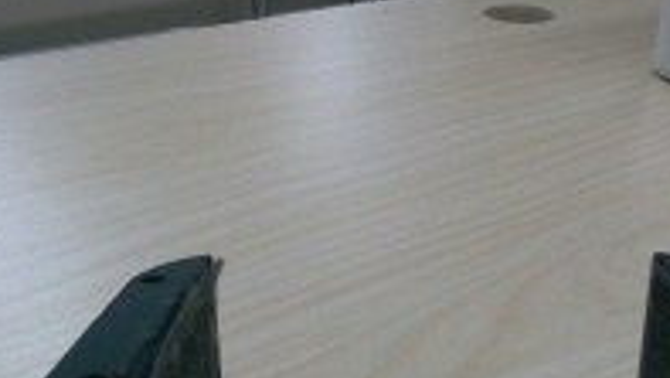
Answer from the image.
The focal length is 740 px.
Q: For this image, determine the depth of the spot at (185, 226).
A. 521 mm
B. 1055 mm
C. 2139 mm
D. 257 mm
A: D. 257 mm
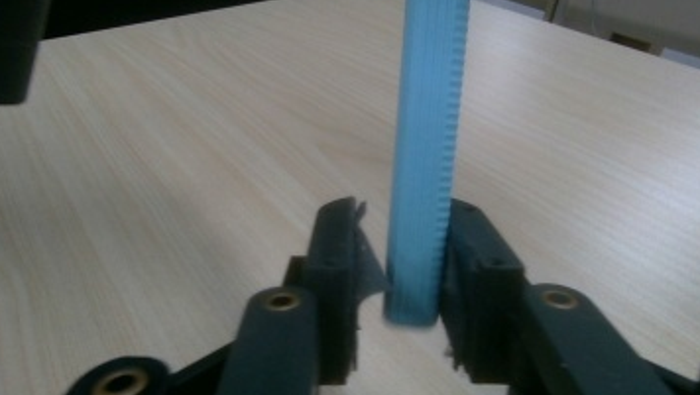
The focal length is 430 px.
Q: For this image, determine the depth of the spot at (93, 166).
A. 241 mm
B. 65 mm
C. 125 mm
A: A. 241 mm
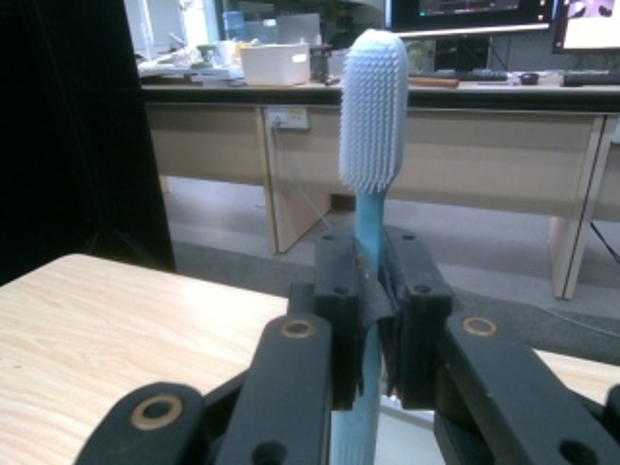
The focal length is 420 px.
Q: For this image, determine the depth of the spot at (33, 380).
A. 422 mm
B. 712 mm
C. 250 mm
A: A. 422 mm
